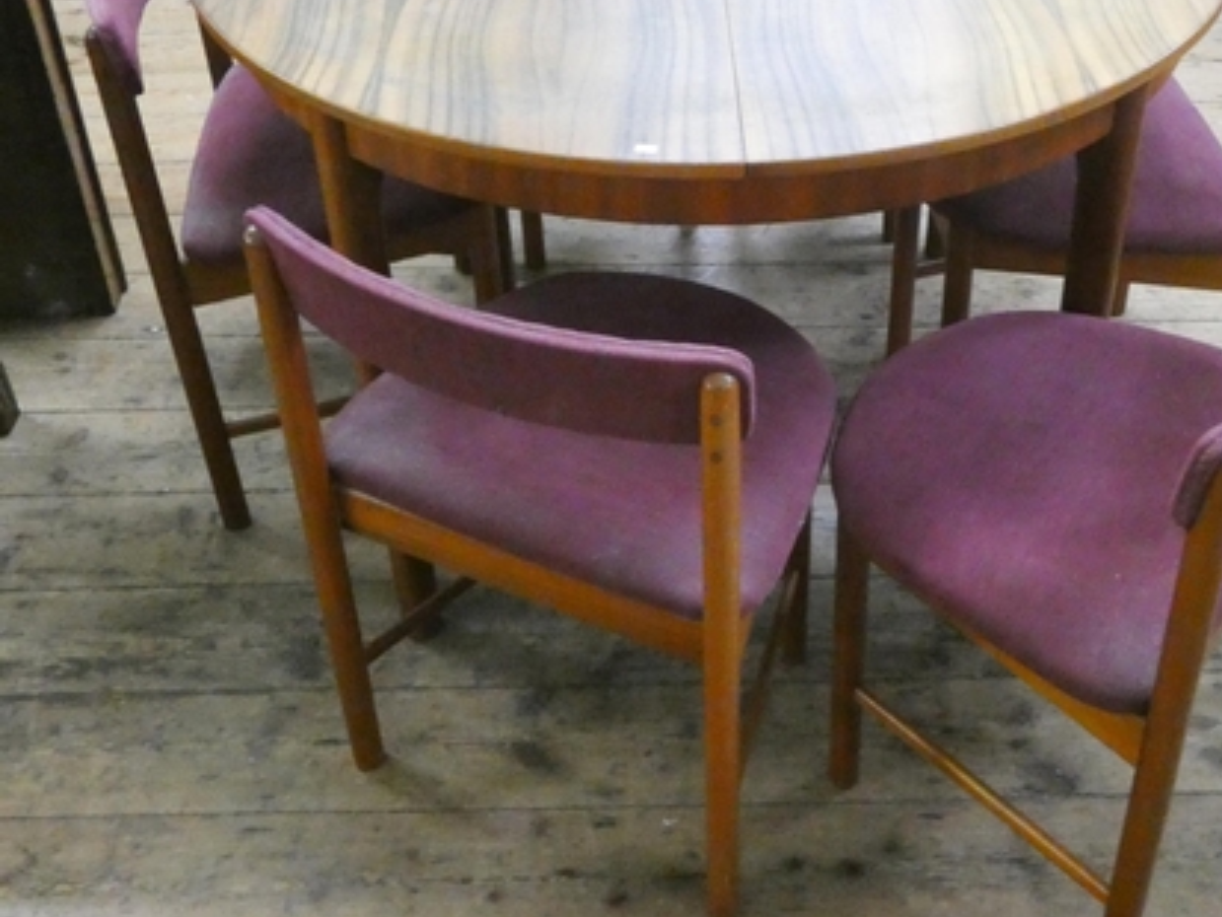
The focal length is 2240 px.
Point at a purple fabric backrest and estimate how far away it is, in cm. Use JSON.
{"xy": [501, 350], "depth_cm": 172.5}
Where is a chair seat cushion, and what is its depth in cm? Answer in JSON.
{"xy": [605, 474], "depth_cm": 203.5}
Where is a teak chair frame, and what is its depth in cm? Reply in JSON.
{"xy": [1167, 696], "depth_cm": 185.8}
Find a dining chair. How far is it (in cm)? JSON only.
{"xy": [1105, 528], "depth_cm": 197.8}
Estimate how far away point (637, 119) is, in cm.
194.9
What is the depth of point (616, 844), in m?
2.26
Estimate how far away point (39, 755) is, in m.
2.34
